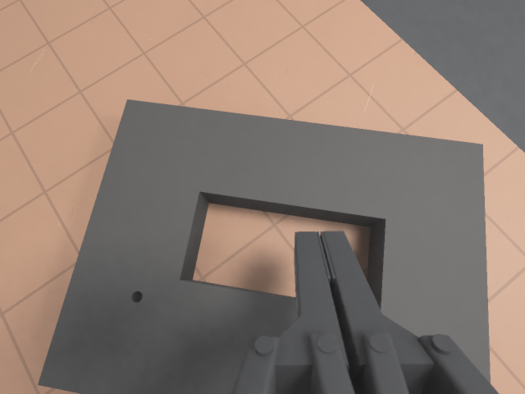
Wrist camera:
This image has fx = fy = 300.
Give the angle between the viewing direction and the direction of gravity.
~15°

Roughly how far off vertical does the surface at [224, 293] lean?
~90°

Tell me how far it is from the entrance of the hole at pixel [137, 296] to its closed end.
~7 millimeters

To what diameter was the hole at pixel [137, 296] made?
~5 millimeters

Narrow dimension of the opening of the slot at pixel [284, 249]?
~44 millimeters

